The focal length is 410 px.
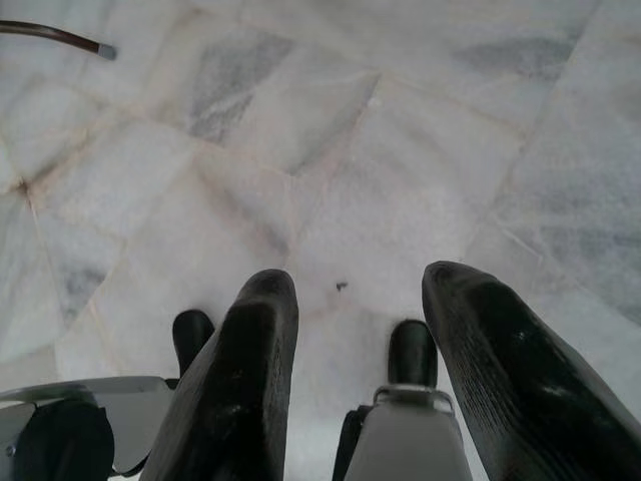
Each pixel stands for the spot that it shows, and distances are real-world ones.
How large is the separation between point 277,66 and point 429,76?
0.289m

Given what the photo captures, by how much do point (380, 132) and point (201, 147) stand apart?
1.106ft

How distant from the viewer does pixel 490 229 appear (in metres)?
0.671

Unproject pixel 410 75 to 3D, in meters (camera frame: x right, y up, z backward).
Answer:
(0.168, 0.300, -0.747)

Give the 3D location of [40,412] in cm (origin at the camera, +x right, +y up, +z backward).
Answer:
(-20.7, -12.9, -30.1)

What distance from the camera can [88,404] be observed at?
28.9 centimetres

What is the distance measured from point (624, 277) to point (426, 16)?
1.885 feet

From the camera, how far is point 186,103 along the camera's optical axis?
0.800 metres

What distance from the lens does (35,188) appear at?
810 mm

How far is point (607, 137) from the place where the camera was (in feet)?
2.229

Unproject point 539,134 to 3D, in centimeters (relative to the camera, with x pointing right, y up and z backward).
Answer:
(37.9, 17.7, -69.4)

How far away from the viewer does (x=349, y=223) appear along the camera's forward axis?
2.307ft

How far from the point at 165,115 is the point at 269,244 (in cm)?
34.4

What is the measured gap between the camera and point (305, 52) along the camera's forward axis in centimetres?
78.7

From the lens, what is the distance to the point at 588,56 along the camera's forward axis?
71.2cm

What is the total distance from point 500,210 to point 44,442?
0.658 m

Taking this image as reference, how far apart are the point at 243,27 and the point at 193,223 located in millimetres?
417

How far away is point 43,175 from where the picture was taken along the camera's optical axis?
81.5 centimetres
